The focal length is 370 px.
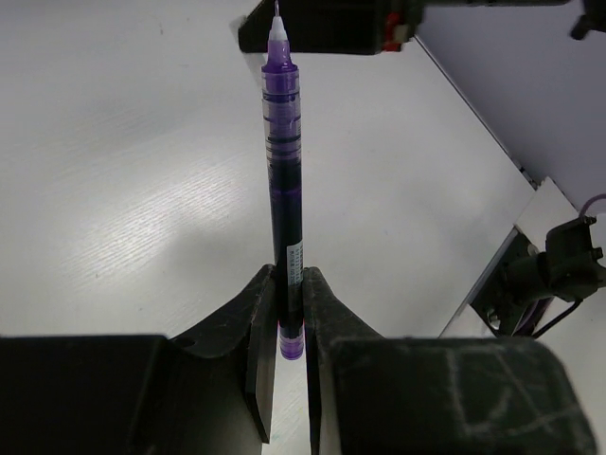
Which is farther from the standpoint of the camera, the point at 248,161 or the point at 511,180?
the point at 511,180

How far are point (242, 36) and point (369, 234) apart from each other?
31.0 cm

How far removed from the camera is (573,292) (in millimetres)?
450

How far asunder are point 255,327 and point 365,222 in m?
0.404

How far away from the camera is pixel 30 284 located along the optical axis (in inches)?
11.65

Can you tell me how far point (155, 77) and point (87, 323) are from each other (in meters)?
0.274

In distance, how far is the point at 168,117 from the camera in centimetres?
40.4

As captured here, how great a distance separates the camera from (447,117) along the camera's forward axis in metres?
0.649

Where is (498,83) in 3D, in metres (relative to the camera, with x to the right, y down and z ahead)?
(0.364, -0.281, 0.693)

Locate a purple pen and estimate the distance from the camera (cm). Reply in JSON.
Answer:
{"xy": [282, 181], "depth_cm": 10.4}

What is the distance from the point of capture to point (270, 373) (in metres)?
0.114

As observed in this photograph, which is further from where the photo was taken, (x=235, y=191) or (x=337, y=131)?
(x=337, y=131)

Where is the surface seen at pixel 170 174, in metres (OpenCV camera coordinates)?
(-0.140, -0.060, 0.382)

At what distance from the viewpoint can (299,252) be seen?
121 millimetres

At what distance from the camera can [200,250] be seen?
0.369 meters

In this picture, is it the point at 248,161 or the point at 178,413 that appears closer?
the point at 178,413

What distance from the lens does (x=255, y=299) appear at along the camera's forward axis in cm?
10.5

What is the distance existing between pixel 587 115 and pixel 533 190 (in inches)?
5.79
